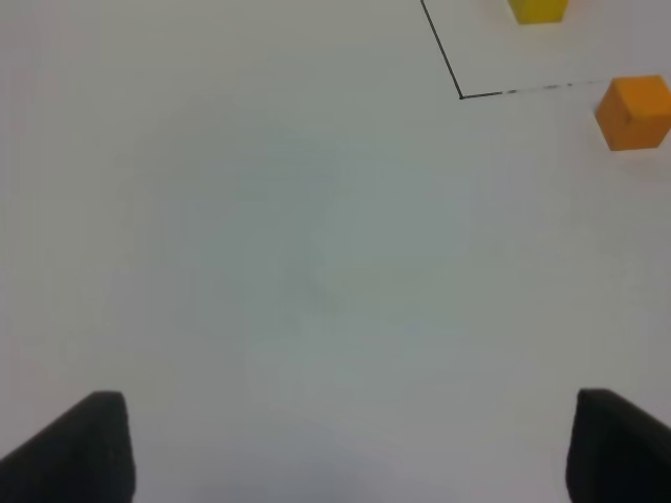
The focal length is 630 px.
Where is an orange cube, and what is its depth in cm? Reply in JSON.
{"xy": [634, 111], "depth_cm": 47.7}
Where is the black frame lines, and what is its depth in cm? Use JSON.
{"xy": [440, 47], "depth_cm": 56.6}
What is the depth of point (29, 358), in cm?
39.5
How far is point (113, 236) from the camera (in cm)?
44.7
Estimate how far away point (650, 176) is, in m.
0.49
